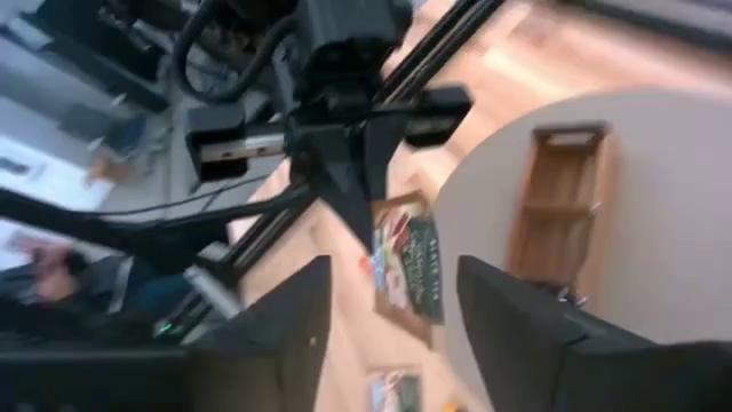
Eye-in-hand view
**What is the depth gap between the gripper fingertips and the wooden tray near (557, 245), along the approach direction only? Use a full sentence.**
Counting only the direction the gripper points, the wooden tray near (557, 245) is ahead of the jaw tips by 254 mm.

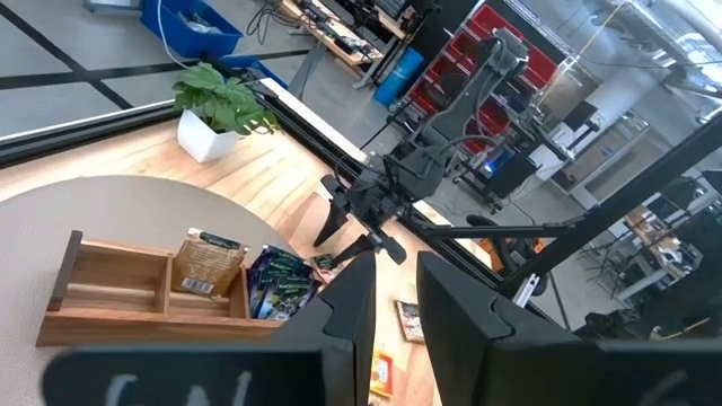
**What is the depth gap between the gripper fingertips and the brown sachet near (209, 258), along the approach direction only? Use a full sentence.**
Counting only the direction the gripper points, the brown sachet near (209, 258) is ahead of the jaw tips by 241 mm.

